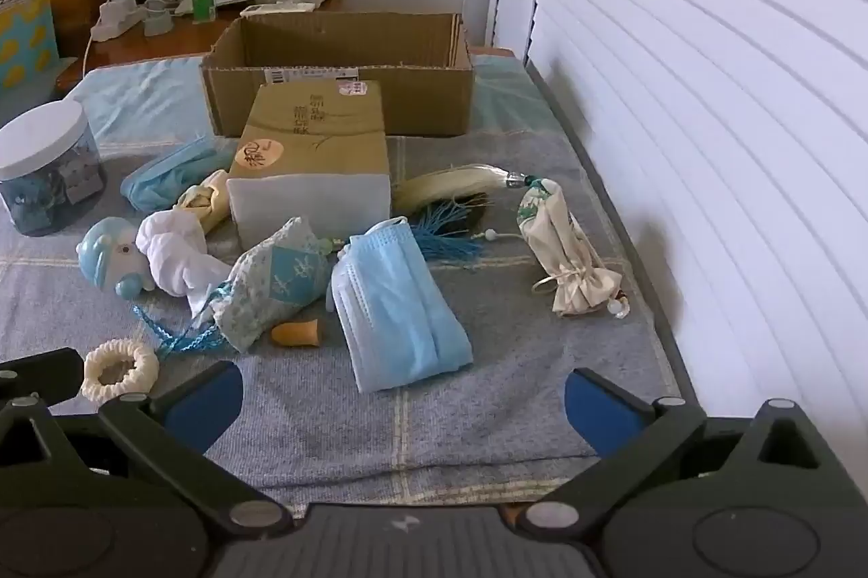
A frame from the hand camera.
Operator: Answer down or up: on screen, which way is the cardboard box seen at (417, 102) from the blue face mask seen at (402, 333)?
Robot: Up.
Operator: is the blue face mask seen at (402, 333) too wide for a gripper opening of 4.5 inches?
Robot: No.
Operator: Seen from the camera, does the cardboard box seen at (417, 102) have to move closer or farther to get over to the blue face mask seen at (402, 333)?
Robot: Closer.
